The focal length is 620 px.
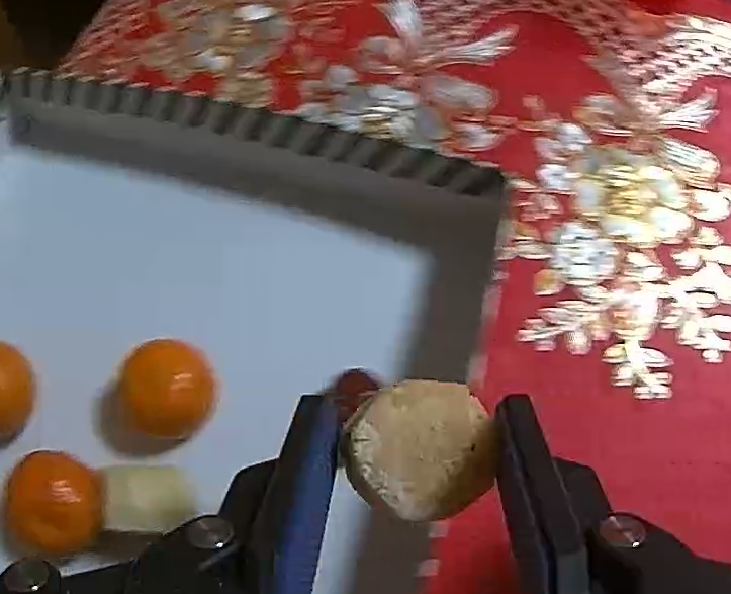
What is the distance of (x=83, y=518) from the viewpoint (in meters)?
0.166

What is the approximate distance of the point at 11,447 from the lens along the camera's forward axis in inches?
7.76

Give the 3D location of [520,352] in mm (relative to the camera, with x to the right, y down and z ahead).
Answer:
(54, 20, 213)

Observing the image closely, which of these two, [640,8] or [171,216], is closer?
[171,216]

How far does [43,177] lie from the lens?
0.241m

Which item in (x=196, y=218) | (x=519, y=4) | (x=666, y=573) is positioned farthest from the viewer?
(x=519, y=4)

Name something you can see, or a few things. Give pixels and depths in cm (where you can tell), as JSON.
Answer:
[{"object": "tray", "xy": [240, 270], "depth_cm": 22.4}, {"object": "round pale slice", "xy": [419, 446], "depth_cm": 11.2}, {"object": "dark red fruit", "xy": [357, 383]}]

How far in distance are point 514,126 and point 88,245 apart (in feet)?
0.598

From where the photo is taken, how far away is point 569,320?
217 mm

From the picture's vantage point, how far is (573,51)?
271 mm

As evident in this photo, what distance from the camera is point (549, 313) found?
8.61 inches

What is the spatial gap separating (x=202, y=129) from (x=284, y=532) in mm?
180

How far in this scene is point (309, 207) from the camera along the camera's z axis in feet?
0.764

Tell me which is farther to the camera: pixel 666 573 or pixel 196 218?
pixel 196 218

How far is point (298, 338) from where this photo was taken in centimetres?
21.4

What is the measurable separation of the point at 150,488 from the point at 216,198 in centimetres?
11.6

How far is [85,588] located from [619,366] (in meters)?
0.190

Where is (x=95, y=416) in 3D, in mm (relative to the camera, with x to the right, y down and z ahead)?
(-96, 43, 203)
